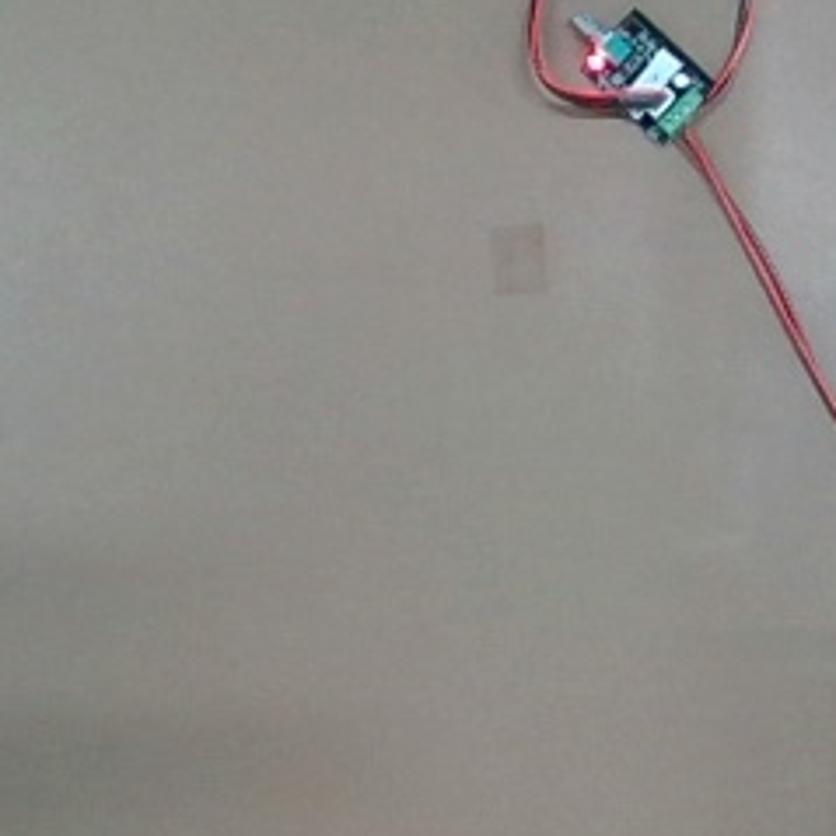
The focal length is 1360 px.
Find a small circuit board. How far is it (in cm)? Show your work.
Pixel: (627, 57)
Edges: (594, 22), (690, 118)
Size in the image = √((690 − 594)² + (118 − 22)²) = 136 px
Physical size ≈ 5.9 cm
Distance from the camera = focal length × physical size ÷ size in the image = 1360 × 5.9 ÷ 136 = 59.0 cm
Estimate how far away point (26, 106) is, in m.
0.576
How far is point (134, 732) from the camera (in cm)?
60.1
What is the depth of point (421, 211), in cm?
58.7
